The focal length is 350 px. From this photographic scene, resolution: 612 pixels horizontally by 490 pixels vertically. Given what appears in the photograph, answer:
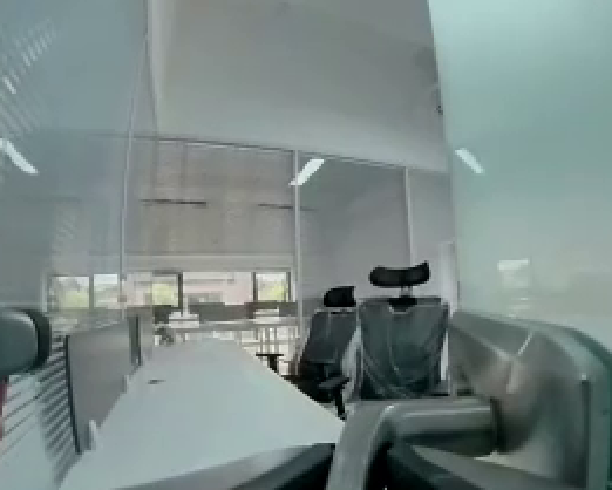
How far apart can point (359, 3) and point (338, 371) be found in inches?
132.90

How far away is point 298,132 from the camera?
3.37 metres

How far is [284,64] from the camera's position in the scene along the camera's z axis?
11.043 feet

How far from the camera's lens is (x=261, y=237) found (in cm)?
324.8

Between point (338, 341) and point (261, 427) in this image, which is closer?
point (261, 427)

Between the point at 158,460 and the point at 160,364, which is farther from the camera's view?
the point at 160,364

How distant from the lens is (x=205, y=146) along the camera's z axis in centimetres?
318.9

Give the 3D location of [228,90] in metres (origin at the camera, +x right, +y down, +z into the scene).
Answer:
(-0.730, -1.416, 3.191)

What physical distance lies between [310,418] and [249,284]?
7.798 feet

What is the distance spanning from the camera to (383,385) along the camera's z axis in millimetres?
1779

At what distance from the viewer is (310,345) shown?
2.83 m

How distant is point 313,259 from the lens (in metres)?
3.30

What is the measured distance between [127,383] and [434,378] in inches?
55.67

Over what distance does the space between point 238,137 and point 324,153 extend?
0.83 meters

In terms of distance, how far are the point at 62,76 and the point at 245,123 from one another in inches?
103.59

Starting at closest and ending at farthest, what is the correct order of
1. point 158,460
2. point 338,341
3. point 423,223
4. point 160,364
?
point 158,460, point 160,364, point 338,341, point 423,223

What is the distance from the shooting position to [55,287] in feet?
2.26

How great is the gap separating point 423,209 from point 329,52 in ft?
6.40

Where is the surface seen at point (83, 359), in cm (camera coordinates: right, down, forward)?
(-52.4, 25.3, 75.4)

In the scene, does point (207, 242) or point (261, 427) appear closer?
point (261, 427)

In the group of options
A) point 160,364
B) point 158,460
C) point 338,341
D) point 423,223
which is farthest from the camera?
point 423,223

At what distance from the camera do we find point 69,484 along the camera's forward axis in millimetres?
506

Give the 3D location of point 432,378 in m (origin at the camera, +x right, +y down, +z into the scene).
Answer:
(0.638, 0.688, 1.659)
